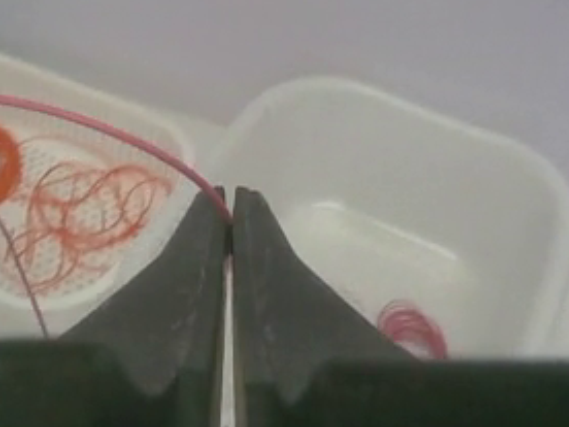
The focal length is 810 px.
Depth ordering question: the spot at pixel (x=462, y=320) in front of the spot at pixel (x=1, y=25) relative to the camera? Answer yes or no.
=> yes
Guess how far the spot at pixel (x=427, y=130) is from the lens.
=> Depth: 0.732 m.
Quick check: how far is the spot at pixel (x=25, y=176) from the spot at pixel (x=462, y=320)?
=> About 0.455 m.
